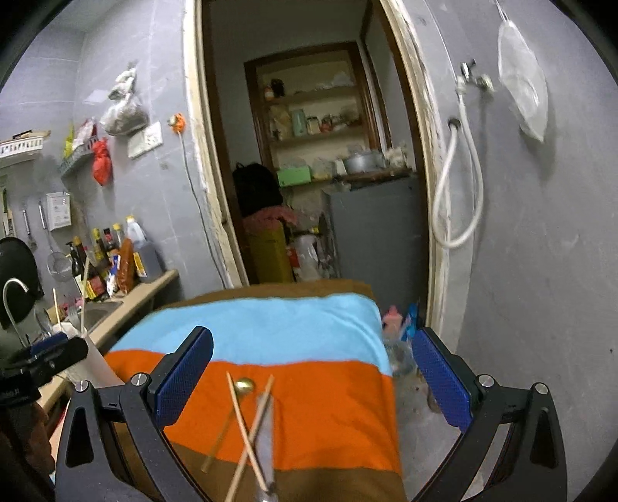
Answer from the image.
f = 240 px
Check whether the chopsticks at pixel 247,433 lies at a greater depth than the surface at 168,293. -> No
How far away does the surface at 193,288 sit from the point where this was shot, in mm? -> ~824 mm
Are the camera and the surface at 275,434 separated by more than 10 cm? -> Yes
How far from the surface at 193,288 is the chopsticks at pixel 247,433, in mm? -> ~725 mm
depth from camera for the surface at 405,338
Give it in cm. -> ~109.0 cm
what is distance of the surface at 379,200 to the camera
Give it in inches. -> ~40.1 in
